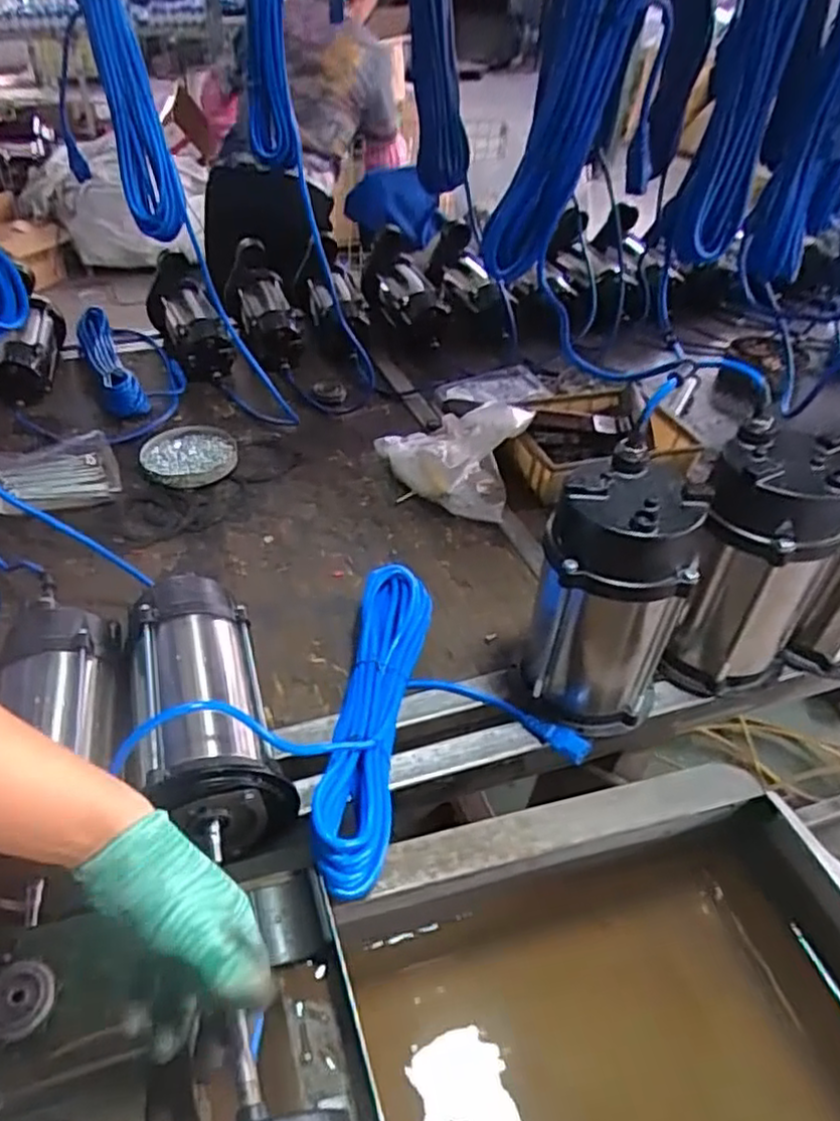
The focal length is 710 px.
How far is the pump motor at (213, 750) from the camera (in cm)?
65.6
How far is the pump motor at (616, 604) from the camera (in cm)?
65.7
